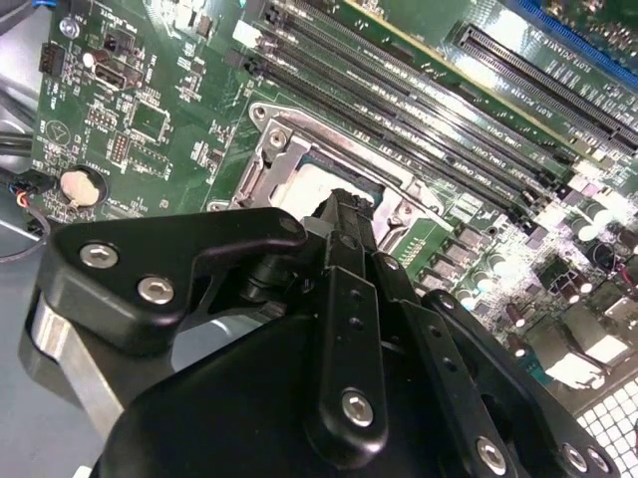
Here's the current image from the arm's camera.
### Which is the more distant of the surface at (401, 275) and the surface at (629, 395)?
The surface at (629, 395) sits farther back.

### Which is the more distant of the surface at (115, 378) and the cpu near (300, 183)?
The cpu near (300, 183) sits farther back.

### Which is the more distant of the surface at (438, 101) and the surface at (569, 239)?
The surface at (569, 239) sits farther back.

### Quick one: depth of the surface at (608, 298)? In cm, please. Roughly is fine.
Its depth is about 20 cm.

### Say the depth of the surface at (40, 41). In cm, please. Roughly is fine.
19 cm.

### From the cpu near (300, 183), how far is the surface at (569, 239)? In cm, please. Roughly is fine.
Best guess: 14 cm.

